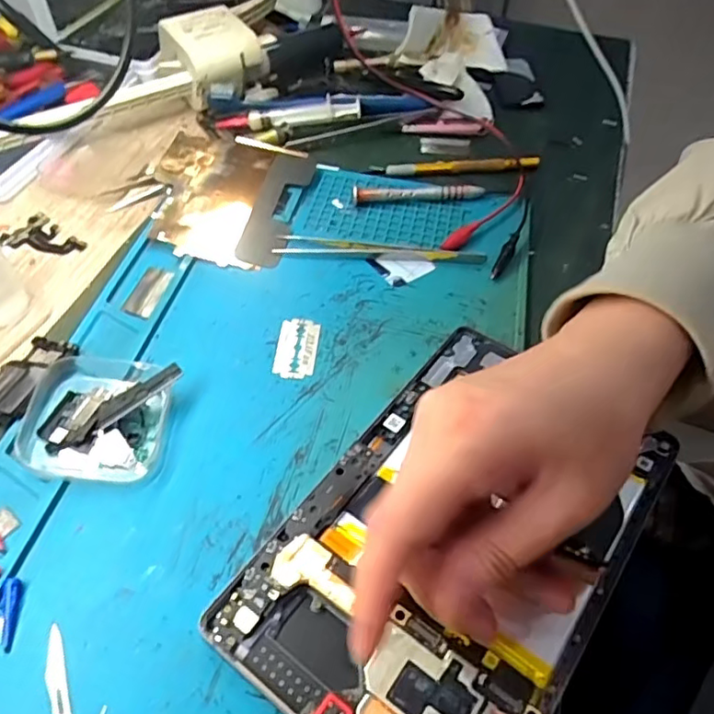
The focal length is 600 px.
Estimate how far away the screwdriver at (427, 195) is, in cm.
42.3
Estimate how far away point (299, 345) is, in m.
0.334
